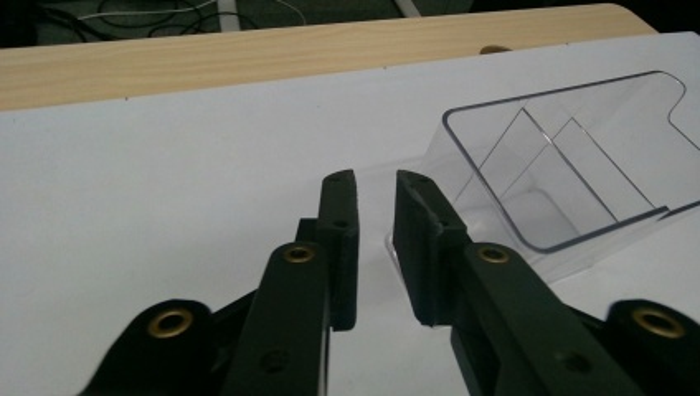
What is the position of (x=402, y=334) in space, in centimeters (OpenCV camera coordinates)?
(2.7, 7.1, 18.8)

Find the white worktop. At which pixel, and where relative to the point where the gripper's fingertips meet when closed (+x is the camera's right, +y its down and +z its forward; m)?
[165, 190], offset (-0.121, -0.007, 0.105)

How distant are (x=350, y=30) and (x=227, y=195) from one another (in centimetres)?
23.3

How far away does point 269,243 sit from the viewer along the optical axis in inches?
8.14

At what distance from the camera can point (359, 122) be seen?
26.6 cm

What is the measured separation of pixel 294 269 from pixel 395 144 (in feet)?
0.66

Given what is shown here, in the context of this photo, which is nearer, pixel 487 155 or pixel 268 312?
pixel 268 312

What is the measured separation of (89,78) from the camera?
0.921 feet

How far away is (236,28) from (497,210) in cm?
137.8

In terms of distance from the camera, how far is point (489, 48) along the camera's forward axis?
1.235 ft

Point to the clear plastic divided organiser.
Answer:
(570,165)

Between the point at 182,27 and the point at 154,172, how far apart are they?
129.4 cm

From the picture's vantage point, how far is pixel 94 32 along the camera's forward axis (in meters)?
1.20

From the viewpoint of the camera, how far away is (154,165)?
0.22 metres

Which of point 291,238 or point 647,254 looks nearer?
point 291,238

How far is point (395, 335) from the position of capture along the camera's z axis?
187mm

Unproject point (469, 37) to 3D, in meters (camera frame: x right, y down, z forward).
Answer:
(0.129, -0.174, 0.384)

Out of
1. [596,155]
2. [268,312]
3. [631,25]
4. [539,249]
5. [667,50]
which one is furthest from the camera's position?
[631,25]

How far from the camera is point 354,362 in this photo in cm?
17.8
